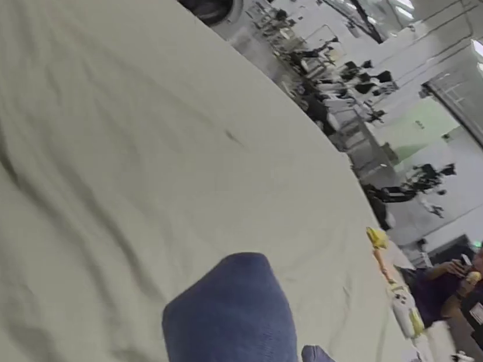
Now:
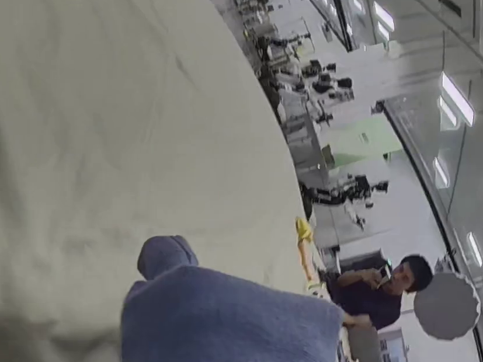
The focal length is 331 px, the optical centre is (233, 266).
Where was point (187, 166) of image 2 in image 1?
[267, 220]
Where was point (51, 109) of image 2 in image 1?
[168, 214]
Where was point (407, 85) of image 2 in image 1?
[444, 60]
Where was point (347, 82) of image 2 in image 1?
[387, 75]
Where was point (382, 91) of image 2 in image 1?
[423, 74]
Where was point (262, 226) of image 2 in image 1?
[339, 248]
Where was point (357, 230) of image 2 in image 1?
[436, 219]
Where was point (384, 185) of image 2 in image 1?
[451, 168]
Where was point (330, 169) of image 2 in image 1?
[395, 165]
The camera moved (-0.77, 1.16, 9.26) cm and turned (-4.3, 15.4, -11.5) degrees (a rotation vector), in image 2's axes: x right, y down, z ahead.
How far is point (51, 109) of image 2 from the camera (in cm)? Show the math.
Same point in image 1: (168, 214)
Lens distortion: too large to triangulate
Depth by eye ≈ 17.0 cm
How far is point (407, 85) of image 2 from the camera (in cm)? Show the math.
Same point in image 1: (444, 60)
Lens distortion: too large to triangulate
Depth by eye ≈ 625.1 cm
